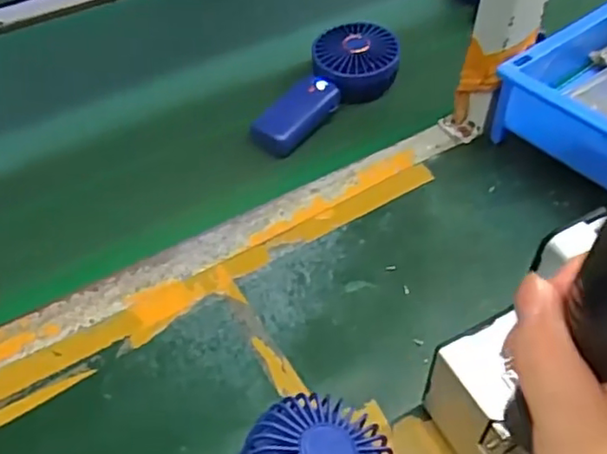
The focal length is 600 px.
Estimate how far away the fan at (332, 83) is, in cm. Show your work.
Edges: (249, 131), (396, 37)
True size ~ 17.0 cm
Size in the image = sqrt((396 - 249)**2 + (131 - 37)**2) = 174 px
Distance = focal length * true size / size in the image = 600 * 17.0 / 174 = 58.6 cm
